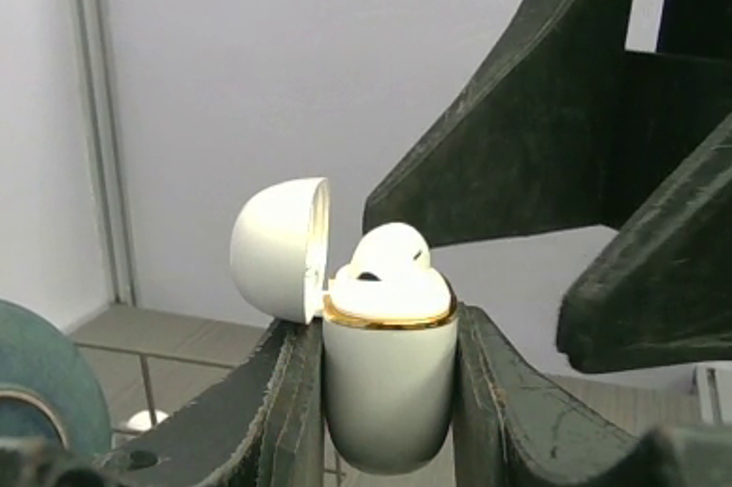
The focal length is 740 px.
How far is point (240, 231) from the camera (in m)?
0.115
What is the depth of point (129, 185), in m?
0.938
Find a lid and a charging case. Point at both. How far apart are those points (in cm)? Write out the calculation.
Lid: pixel (282, 227), depth: about 11.4 cm
Charging case: pixel (391, 325), depth: about 11.4 cm
Offset in the image plane: about 2.3 cm
Depth offset = 11.4 - 11.4 = 0.0 cm
Total distance = sqrt(offset in the image plane^2 + depth offset^2) = sqrt(2.3^2 + 0.0^2) = 2.3 cm
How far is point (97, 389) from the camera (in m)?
0.504
